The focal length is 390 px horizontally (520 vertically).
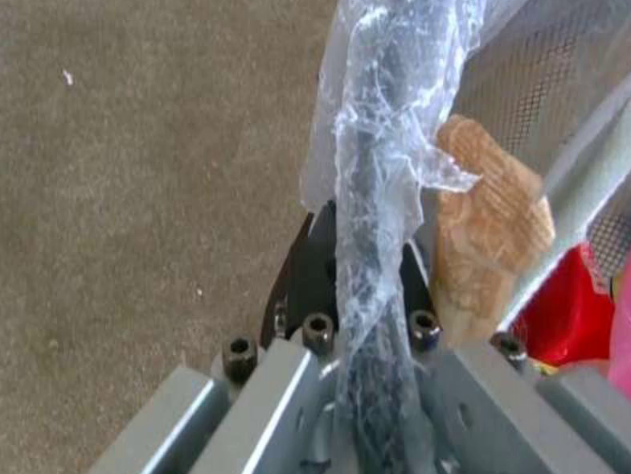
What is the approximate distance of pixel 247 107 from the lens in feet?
1.56

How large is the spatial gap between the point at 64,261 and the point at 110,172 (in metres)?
0.08

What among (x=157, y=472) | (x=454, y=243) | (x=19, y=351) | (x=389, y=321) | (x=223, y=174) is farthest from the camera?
(x=223, y=174)

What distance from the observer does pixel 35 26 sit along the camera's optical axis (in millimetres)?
428

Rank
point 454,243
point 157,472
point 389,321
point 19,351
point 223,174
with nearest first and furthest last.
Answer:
point 157,472 < point 389,321 < point 454,243 < point 19,351 < point 223,174

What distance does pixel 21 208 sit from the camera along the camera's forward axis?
363mm

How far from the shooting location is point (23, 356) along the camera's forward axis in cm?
32.7

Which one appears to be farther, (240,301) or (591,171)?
(240,301)

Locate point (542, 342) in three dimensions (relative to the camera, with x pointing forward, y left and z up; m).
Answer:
(0.248, -0.144, -0.050)

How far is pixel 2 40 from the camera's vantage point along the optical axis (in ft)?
1.35

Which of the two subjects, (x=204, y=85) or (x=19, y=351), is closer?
(x=19, y=351)

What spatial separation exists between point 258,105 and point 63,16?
0.24 metres

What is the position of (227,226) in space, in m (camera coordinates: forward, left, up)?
(0.418, 0.094, 0.008)

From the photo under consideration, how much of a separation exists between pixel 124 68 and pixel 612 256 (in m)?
0.47

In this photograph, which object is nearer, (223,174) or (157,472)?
(157,472)

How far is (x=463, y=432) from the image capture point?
0.09 metres

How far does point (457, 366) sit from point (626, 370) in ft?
0.58

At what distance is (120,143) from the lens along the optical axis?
413mm

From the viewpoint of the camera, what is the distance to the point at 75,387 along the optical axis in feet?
1.08

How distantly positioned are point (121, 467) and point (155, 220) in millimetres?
359

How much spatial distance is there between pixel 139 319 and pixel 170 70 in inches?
9.01

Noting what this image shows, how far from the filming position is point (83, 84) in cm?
42.2

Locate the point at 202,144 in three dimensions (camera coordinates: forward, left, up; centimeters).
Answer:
(44.0, 12.9, 7.9)
